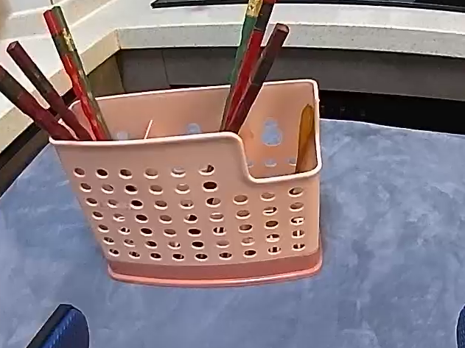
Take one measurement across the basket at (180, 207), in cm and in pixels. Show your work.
Actual size ~ 15.9 cm
Opposite edges: (182, 89), (197, 285)
Size in the image = sqrt((197 - 182)**2 + (285 - 89)**2) = 197 px
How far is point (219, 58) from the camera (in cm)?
75.5
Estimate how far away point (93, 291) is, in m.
0.37
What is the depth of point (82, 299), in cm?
36.2
